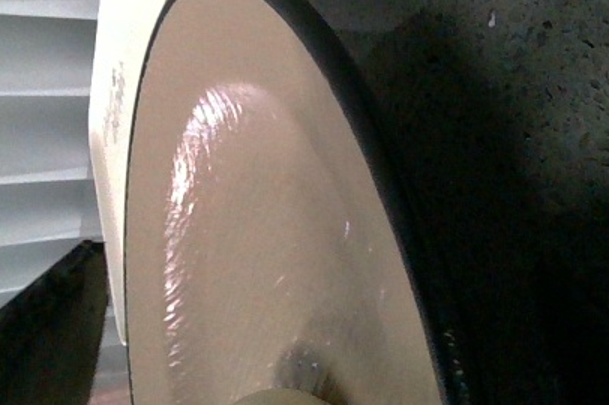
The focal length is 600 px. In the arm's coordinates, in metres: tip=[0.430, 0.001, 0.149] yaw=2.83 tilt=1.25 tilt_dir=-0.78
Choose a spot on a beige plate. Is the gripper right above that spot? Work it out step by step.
Beige plate: pixel (266, 276)
Going straight down, the gripper lands at: (541, 235)
Offset right in the picture ~ -0.088 m
Offset up in the picture ~ -0.035 m
Picture right, in the arm's axes = (cos(yaw), sin(yaw)) = (cos(2.83), sin(2.83)) = (-0.952, 0.307)
Picture up, in the arm's axes = (-sin(yaw), cos(yaw)) = (-0.307, -0.952)
Move = offset right * picture right + offset up * picture up = -0.088 * (-0.952, 0.307) + (-0.035) * (-0.307, -0.952) = (0.095, 0.006) m
Goal = tip + move = (0.430, 0.001) + (0.095, 0.006) = (0.525, 0.007) m
Distance to move = sqrt(0.095**2 + 0.006**2) = 0.095 m
Lined up (within 0.02 m)? 0.095 >= 0.02, so no
